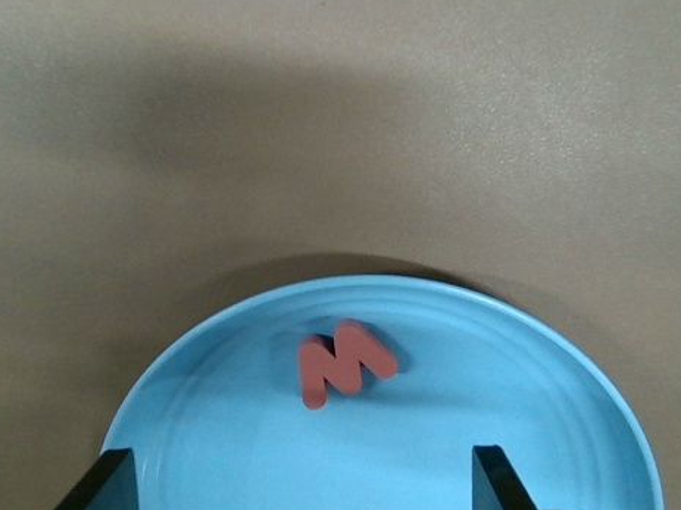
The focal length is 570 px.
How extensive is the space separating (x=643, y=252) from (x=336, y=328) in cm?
10.9

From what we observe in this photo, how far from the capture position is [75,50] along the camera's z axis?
18.7 cm

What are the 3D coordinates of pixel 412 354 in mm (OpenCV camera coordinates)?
(25, 35, 201)

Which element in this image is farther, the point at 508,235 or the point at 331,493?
the point at 331,493

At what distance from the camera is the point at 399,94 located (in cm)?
18.6

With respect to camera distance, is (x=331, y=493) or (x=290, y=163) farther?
(x=331, y=493)

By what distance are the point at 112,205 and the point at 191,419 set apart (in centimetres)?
8.2

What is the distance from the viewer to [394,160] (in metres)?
0.191

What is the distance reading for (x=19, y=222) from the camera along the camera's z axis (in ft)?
0.663

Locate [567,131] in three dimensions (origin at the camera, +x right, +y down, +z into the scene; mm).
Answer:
(75, -41, 186)

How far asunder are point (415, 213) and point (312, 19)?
0.072 meters

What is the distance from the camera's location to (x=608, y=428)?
7.64 inches

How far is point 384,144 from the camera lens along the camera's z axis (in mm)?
190

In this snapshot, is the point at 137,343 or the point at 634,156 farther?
the point at 137,343

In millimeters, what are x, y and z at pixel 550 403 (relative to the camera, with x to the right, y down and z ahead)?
(74, 53, 201)

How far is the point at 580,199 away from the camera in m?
0.191

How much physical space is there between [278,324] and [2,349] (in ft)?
0.358

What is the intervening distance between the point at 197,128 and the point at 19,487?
162 mm

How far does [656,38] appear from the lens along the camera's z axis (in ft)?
0.585

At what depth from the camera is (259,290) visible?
0.671 ft

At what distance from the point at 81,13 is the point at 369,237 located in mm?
120
